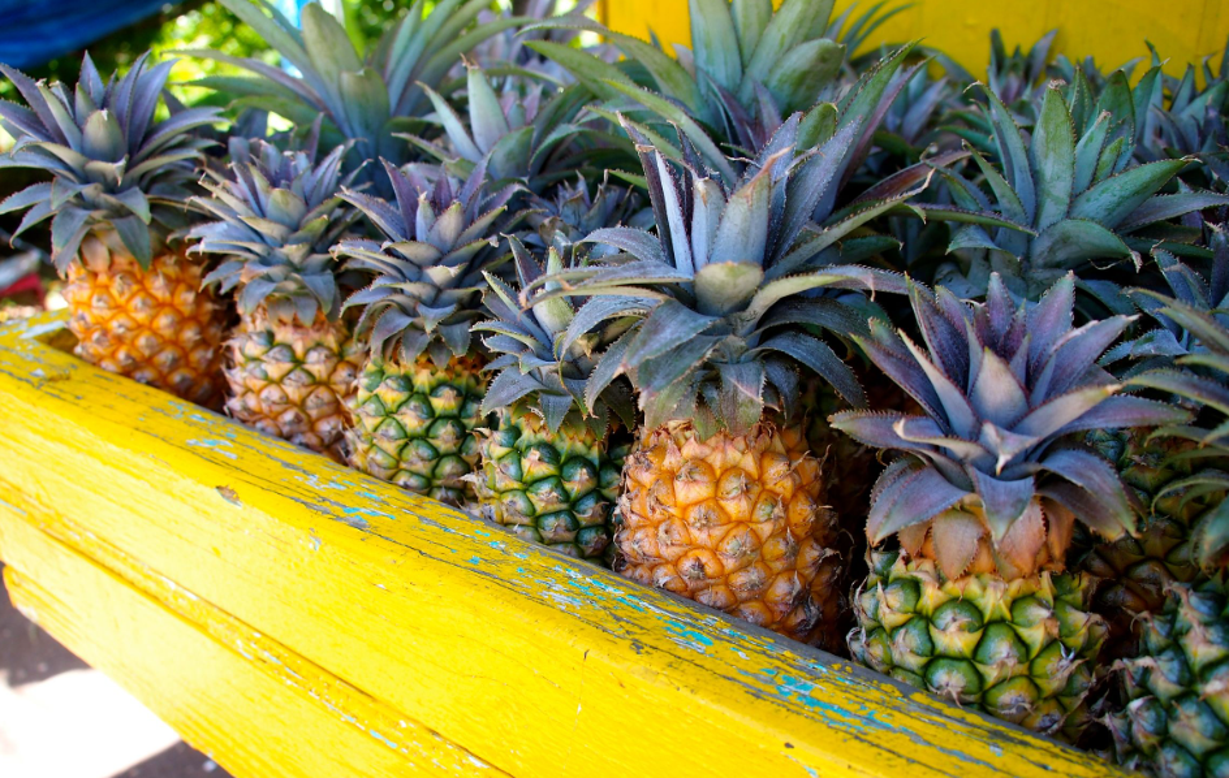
the point at x=682, y=644 depth value:
18.1 inches
the green unripe pineapple at x=994, y=505 depth value:
15.8 inches
the pineapple crown at x=723, y=290 depth value:
18.0 inches
the pineapple at x=728, y=381 depth value:
18.8 inches
the point at x=646, y=502 depth value:
20.5 inches
